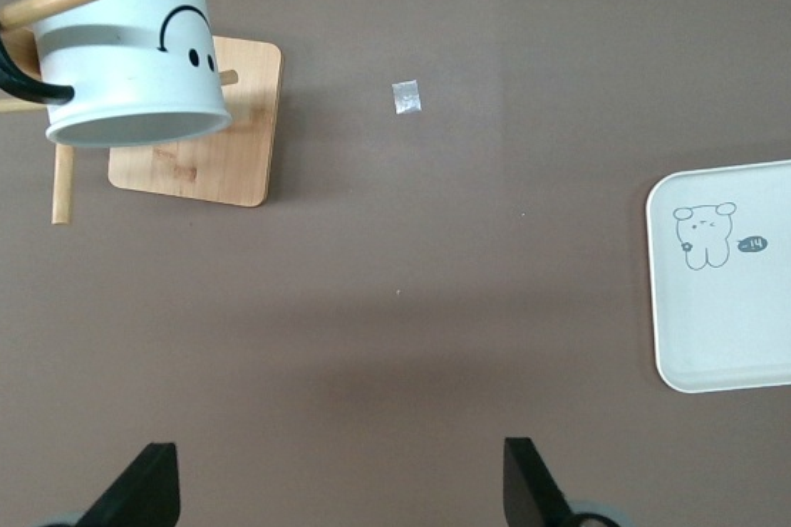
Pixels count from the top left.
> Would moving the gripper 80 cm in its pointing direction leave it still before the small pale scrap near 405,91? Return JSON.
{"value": false}
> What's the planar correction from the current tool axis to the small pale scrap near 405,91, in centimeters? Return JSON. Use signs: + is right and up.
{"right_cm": 3.5, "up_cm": 17.7}
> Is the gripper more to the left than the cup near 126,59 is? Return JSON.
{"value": false}
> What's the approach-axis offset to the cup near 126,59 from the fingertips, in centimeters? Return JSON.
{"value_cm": 11.1}
